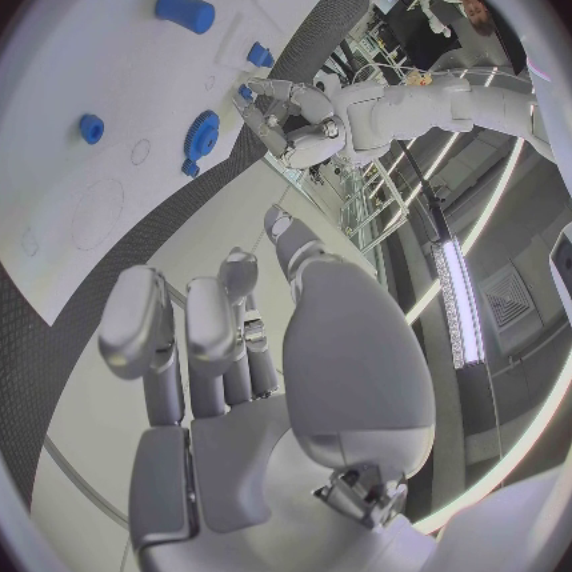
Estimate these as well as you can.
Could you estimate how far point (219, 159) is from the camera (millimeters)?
Roughly 326 mm.
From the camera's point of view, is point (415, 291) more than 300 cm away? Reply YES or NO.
NO
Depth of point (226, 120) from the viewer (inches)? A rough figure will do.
Point (226, 120) sits about 10 in away.
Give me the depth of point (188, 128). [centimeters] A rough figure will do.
Point (188, 128) sits about 18 cm away.
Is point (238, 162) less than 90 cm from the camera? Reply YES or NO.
YES
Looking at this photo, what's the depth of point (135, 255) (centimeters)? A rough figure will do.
23 cm from the camera.
